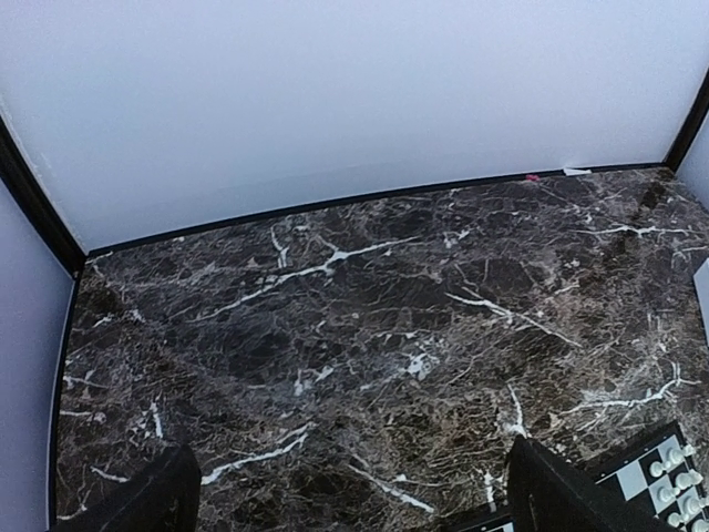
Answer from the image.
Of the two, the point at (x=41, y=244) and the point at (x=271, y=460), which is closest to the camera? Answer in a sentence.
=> The point at (x=271, y=460) is the nearer one.
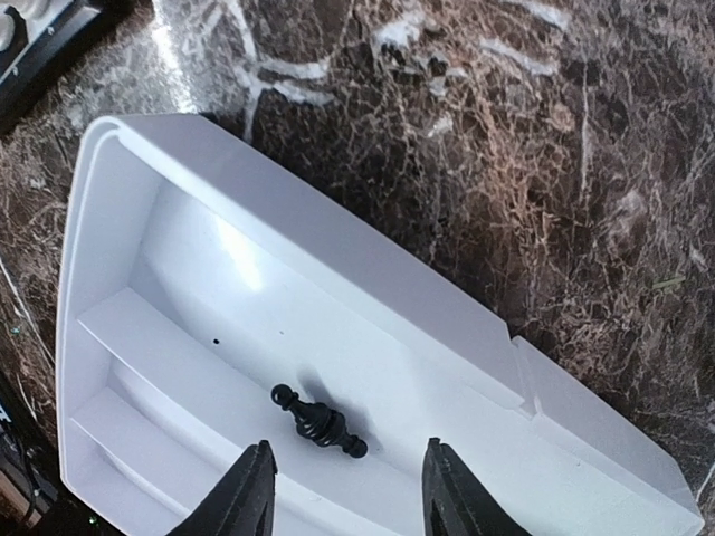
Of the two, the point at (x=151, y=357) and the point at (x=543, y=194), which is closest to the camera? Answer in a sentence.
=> The point at (x=543, y=194) is the nearer one.
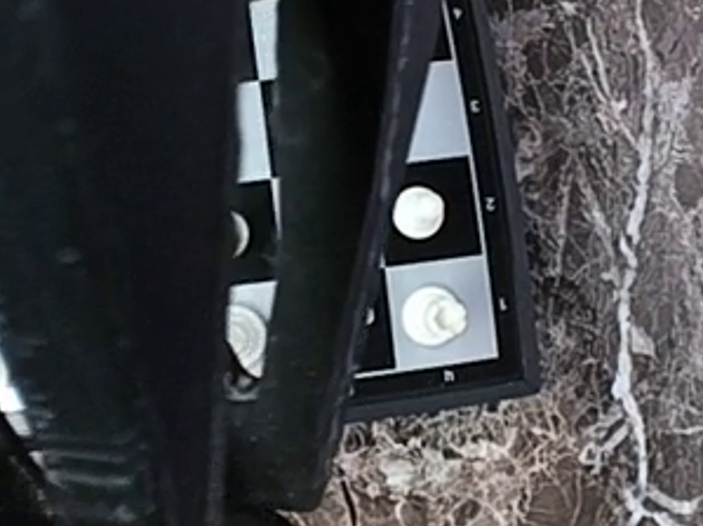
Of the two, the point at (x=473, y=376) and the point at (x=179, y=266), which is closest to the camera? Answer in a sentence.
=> The point at (x=179, y=266) is the nearer one.
